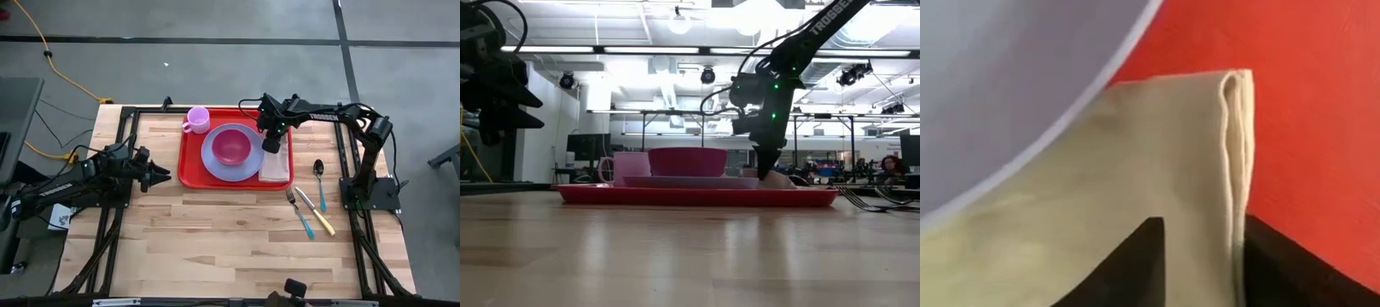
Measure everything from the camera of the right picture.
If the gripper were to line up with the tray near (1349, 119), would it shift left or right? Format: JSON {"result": "right"}
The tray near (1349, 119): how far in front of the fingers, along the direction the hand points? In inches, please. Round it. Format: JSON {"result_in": 2}
